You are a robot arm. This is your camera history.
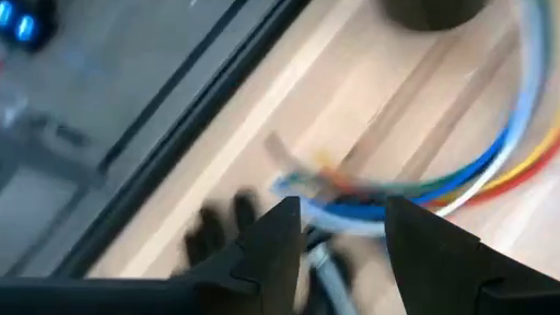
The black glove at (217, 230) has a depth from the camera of thirty centimetres.
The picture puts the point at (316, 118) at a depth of thirty-two centimetres.
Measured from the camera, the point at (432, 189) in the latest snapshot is twenty-five centimetres away.
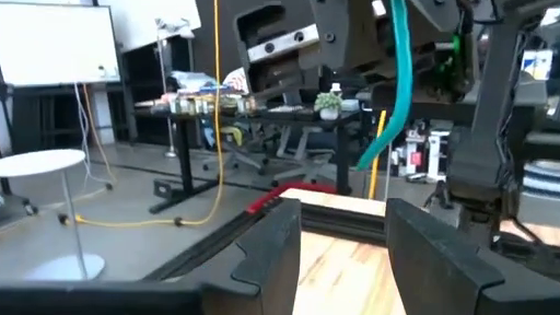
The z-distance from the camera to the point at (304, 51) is twenty-two centimetres.
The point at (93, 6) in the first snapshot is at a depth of two hundred twenty-five centimetres.
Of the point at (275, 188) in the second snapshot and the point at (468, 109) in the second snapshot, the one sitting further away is the point at (275, 188) in the second snapshot.
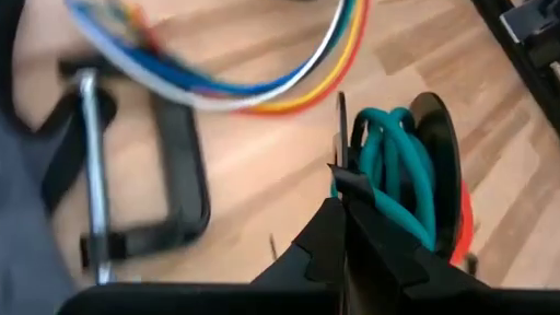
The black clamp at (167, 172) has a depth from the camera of twenty-six centimetres.
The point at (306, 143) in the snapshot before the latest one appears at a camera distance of three hundred one centimetres.
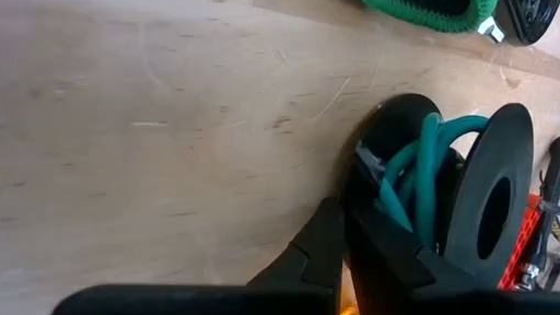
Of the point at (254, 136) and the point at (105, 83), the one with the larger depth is the point at (254, 136).
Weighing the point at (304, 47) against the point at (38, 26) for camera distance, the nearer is the point at (38, 26).
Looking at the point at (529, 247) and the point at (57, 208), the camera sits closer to the point at (57, 208).
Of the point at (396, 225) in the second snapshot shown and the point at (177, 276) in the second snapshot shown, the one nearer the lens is the point at (396, 225) in the second snapshot shown.
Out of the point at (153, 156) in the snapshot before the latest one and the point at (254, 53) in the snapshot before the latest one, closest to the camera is the point at (153, 156) in the snapshot before the latest one.
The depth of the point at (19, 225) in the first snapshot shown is one hundred seventy-four centimetres.
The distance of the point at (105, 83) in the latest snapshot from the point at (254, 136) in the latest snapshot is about four centimetres.
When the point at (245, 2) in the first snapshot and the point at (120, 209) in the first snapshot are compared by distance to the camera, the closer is the point at (120, 209) in the first snapshot.
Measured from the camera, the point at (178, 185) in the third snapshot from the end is three hundred twenty-seven centimetres away.
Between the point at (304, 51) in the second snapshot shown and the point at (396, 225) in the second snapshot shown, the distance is sixteen centimetres.
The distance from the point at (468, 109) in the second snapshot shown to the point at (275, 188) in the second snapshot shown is two hundred thirty-four centimetres.
